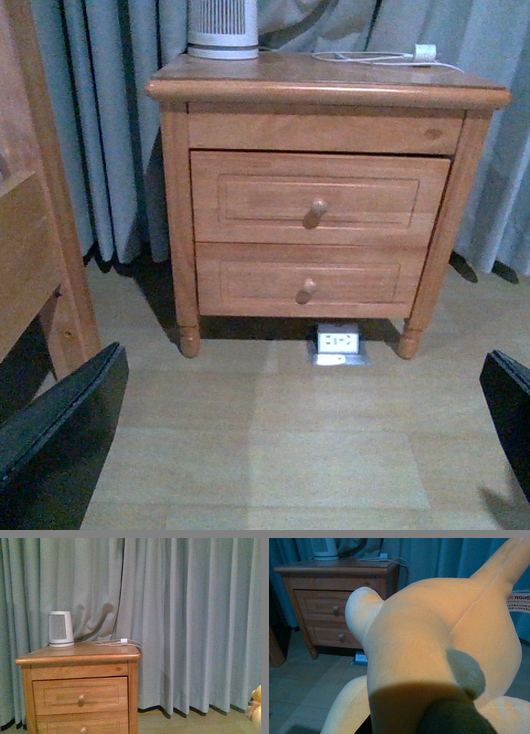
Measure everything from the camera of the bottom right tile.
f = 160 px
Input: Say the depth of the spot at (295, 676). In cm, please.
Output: Roughly 83.0 cm from the viewpoint.
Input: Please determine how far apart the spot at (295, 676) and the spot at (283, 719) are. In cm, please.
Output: Around 23.6 cm, point to point.
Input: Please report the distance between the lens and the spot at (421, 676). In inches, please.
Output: Somewhere near 2.7 in.
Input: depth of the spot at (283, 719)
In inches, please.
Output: About 25.5 in from the camera.
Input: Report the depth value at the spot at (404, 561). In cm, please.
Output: I'd estimate 94.1 cm.
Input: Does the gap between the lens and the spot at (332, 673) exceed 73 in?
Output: Nope
